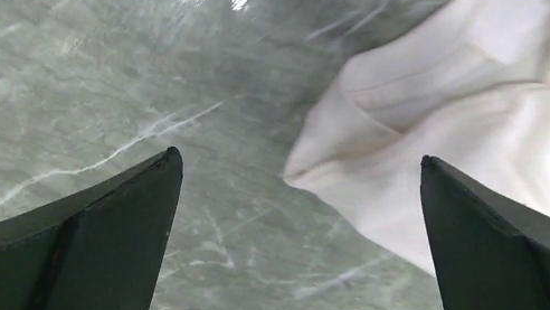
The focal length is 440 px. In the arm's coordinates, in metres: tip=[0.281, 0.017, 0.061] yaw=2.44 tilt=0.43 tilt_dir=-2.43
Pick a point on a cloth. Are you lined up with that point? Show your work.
Cloth: at (538, 83)
Going straight down, the gripper lands at: (296, 96)
Gap right in the image ≈ 0.110 m
Gap up in the image ≈ 0.006 m
Image right, in the arm's axes = (cos(yaw), sin(yaw)) = (cos(2.44), sin(2.44)) = (-0.764, 0.645)
Image up, in the arm's axes = (-sin(yaw), cos(yaw)) = (-0.645, -0.764)
Move = gap right * image right + gap up * image up = 0.110 * (-0.764, 0.645) + 0.006 * (-0.645, -0.764) = (-0.088, 0.066) m
New position = tip + move = (0.281, 0.017) + (-0.088, 0.066) = (0.193, 0.083) m
Distance to move = sqrt((-0.088)^2 + 0.066^2) = 0.110 m
Lined up (within 0.02 m)? 0.110 >= 0.02, so no
